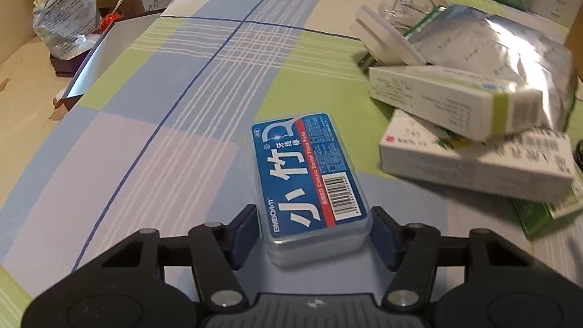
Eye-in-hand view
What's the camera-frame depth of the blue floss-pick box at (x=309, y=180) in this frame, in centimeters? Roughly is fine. 15
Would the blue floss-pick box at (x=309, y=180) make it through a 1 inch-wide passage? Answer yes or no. No.
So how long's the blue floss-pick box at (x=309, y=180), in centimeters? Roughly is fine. 8
